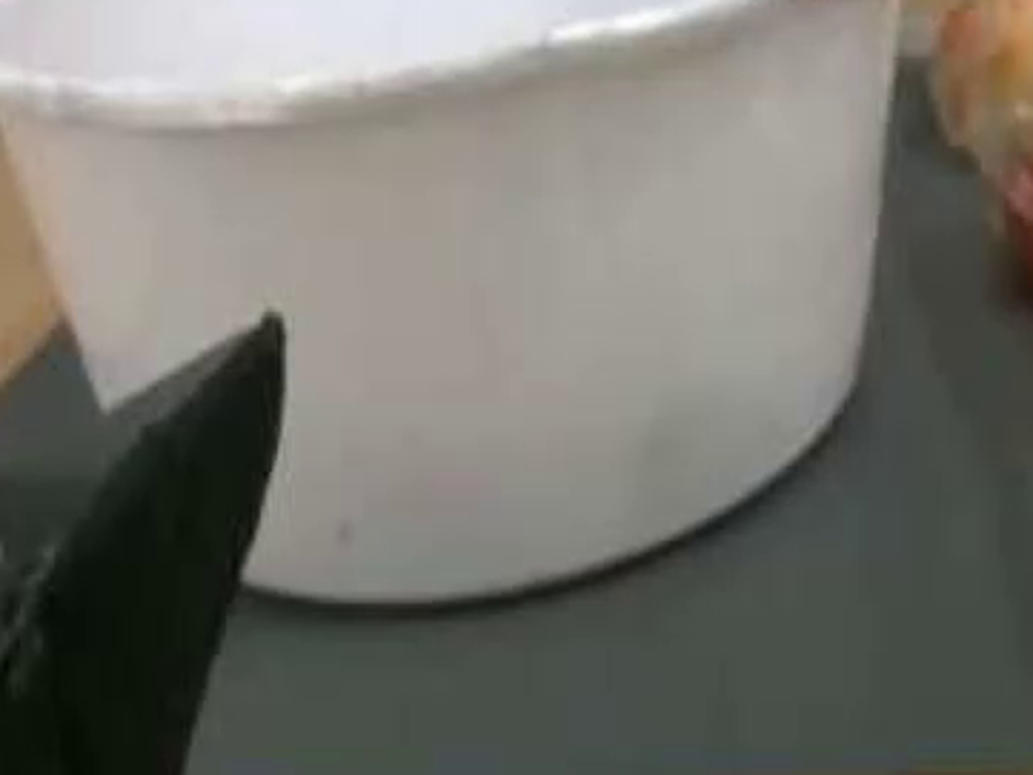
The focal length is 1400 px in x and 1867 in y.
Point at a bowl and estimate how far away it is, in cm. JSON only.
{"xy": [482, 201], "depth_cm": 25.5}
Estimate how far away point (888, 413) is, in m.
0.36
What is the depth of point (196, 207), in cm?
26.0
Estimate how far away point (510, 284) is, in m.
0.26
